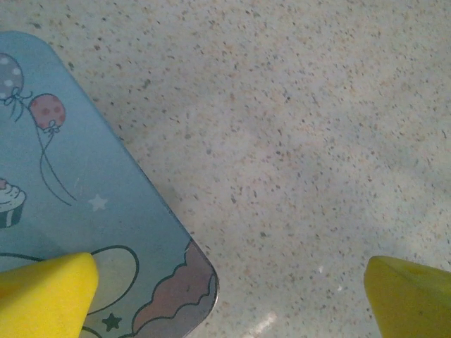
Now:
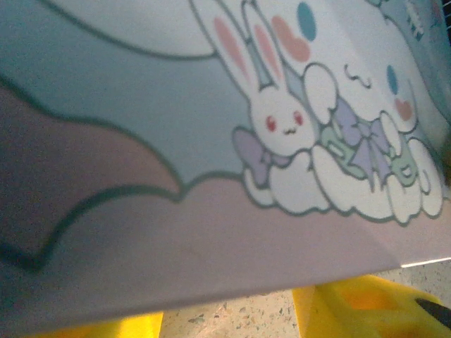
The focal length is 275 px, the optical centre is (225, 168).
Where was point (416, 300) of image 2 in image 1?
on the gripper
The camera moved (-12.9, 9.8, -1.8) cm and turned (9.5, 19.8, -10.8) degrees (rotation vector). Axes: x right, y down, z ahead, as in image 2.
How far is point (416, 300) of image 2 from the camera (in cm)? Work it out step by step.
Same point in image 1: it moves with the camera, so can't triangulate
Depth ~ 6.2 cm
